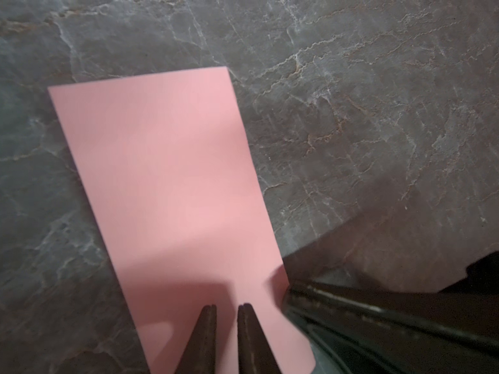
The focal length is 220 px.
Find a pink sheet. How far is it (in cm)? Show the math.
Location: (155, 132)
Edges: (109, 255), (265, 209)
Apparent size = sqrt((265 - 109)**2 + (255 - 209)**2) = 163 px
Actual size ~ 7.8 cm
Depth = focal length * actual size / apparent size = 220 * 7.8 / 163 = 10.5 cm
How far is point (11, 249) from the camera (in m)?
0.081
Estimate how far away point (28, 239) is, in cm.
8.4
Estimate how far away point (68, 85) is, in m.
0.099
